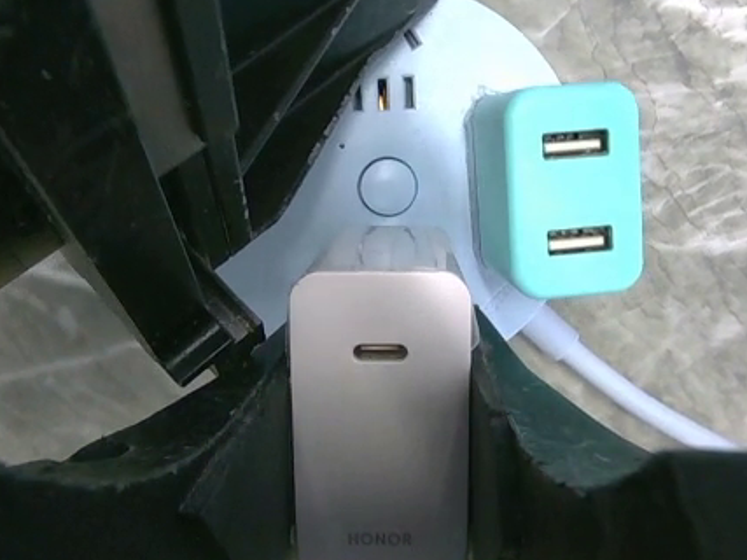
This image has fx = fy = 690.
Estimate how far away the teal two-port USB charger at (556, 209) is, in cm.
14.3
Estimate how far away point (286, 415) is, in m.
0.111
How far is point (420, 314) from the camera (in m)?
0.110
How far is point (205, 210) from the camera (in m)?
0.100
